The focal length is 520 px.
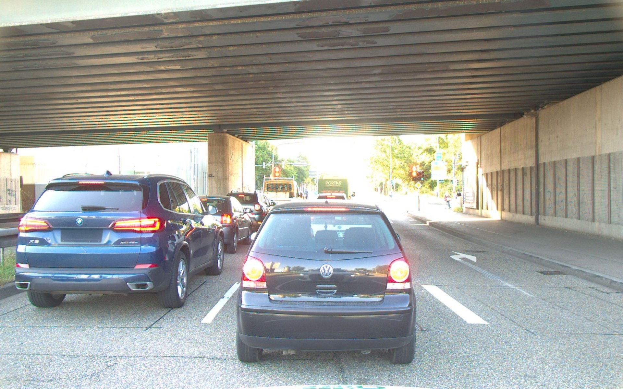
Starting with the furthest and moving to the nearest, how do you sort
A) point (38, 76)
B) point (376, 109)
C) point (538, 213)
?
point (376, 109) → point (538, 213) → point (38, 76)

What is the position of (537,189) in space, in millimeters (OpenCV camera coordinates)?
(9119, -91, 21587)

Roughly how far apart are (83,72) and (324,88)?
783cm

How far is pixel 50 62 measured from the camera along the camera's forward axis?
14649 mm

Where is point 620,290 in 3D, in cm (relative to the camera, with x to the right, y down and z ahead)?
(511, 158, 881)

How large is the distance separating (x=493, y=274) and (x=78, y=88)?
1497 cm

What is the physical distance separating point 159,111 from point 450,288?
18.0 meters

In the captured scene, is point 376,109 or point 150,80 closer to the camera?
point 150,80

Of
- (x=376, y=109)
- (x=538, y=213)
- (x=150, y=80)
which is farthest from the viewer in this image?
(x=376, y=109)

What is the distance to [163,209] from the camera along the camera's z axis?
6.69 metres

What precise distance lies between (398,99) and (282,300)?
58.2 feet

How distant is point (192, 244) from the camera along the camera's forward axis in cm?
775

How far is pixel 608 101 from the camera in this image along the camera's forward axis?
15.7 metres

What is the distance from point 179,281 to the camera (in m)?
6.72

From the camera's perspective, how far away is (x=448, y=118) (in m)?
28.2

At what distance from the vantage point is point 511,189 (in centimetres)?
2537

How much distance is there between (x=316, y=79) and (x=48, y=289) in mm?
12559

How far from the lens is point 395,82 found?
1785cm

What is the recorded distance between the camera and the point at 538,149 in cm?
2165

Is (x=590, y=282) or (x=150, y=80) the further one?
(x=150, y=80)

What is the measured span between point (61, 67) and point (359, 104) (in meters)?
11.7

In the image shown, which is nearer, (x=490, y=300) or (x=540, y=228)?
(x=490, y=300)

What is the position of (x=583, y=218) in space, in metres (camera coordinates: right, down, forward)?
(8.91, 0.88, 17.48)
